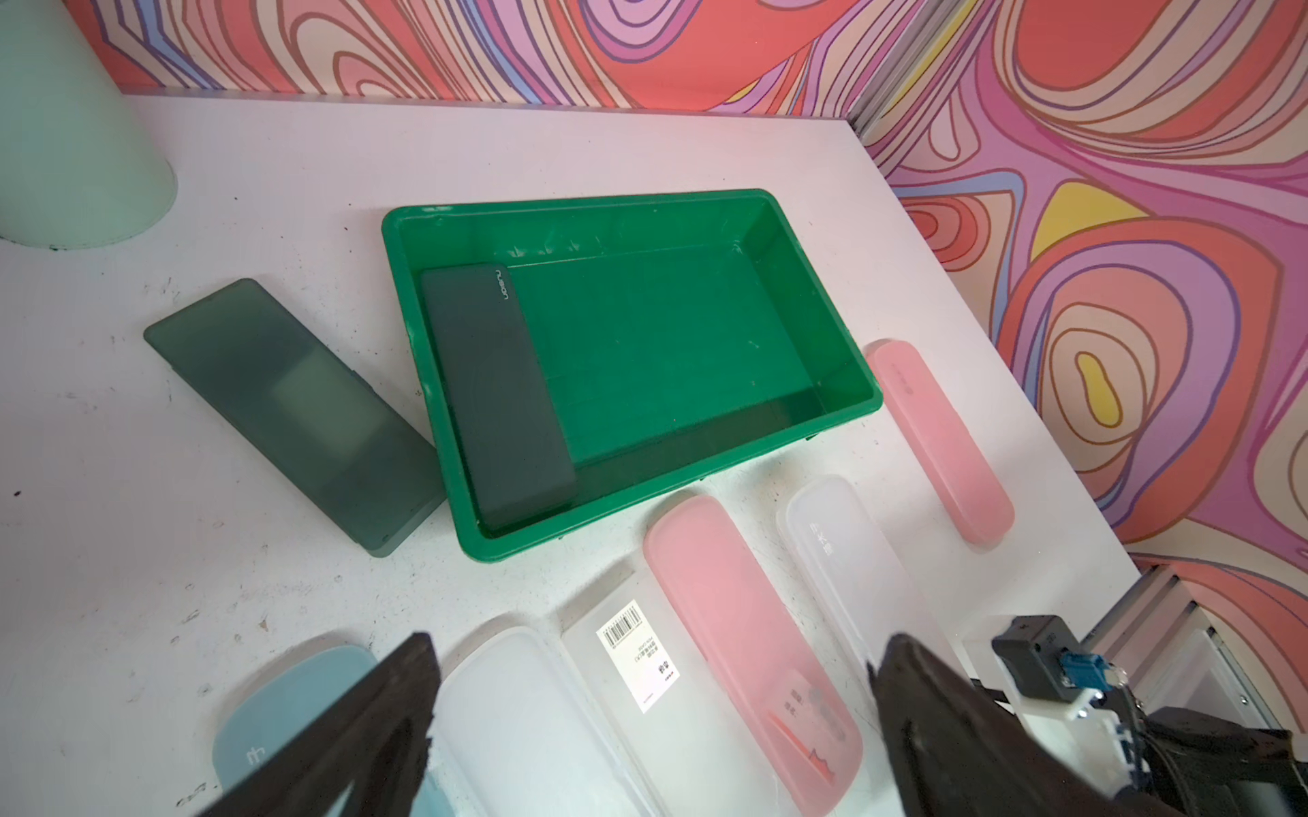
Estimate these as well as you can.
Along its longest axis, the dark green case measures 20 cm.
